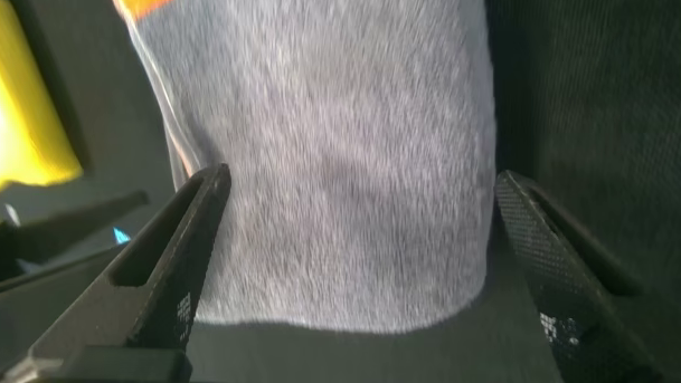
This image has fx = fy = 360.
From where the picture was taken, the yellow towel near x=16, y=102 is about 254 mm away.
The camera depth at the grey towel near x=334, y=135 is 139 mm.
Straight-line distance, the grey towel near x=334, y=135 to the yellow towel near x=16, y=102: 262 mm.
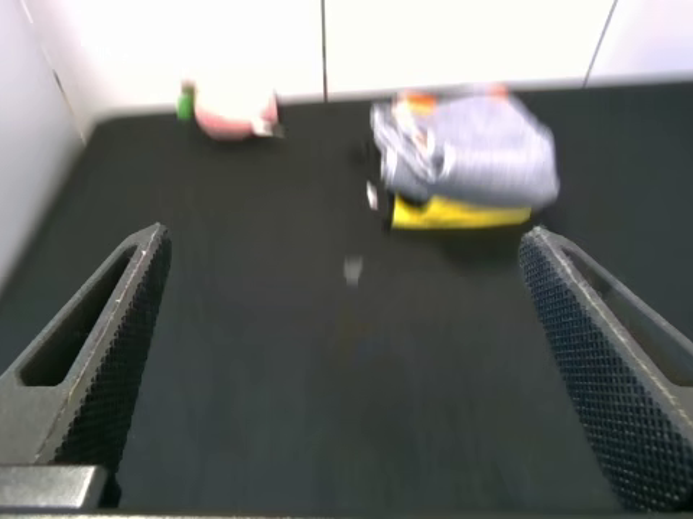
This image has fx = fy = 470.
From where the picture was taken, the grey towel near x=478, y=152 is about 459 mm away.
The camera depth at the yellow towel near x=455, y=214 is 500 mm.
Straight-line distance, the grey towel near x=478, y=152 to the yellow towel near x=455, y=214: 70 mm.
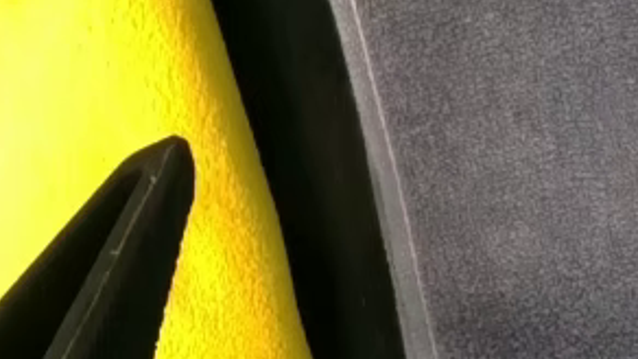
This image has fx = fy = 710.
From where the picture was taken, the surface at x=278, y=233 is about 184 mm away.
The camera depth at the surface at x=429, y=204 is 193 mm.
Straight-line distance, the surface at x=204, y=149 to the surface at x=418, y=276: 68 mm.
